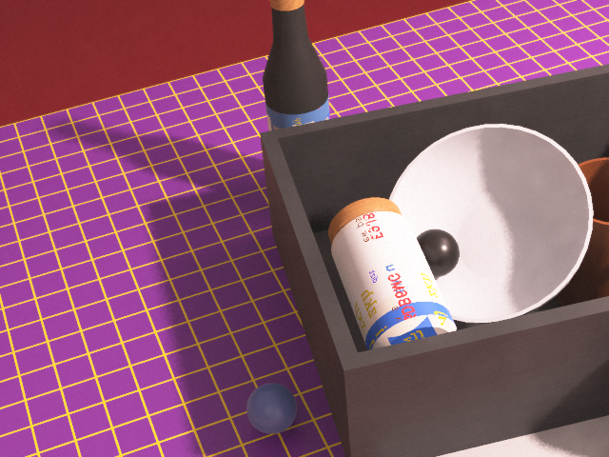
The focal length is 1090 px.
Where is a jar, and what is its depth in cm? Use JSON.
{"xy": [386, 275], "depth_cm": 79.6}
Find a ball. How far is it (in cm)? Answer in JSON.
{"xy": [271, 408], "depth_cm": 84.5}
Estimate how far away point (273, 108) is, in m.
1.01
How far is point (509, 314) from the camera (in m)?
0.85
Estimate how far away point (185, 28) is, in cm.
267.6
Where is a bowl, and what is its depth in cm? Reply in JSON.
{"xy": [500, 217], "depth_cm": 91.4}
